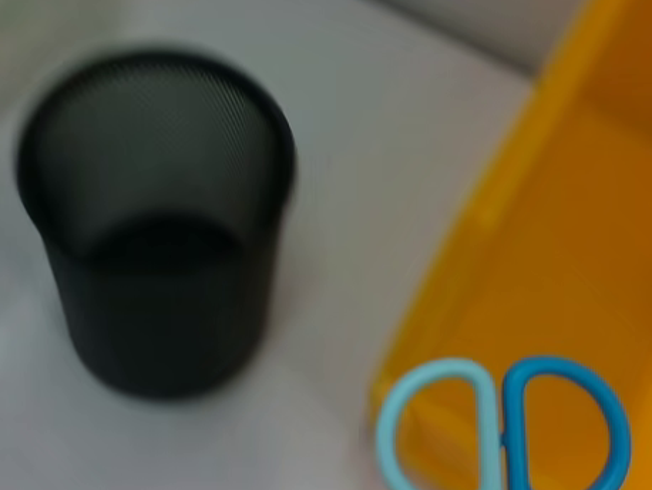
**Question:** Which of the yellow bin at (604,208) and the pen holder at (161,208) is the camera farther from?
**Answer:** The yellow bin.

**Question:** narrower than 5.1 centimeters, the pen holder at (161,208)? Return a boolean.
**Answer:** False

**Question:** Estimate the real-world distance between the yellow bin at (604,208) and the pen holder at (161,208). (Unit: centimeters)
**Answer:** 20.6 centimeters.

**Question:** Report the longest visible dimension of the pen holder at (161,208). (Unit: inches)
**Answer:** 4.8 inches.

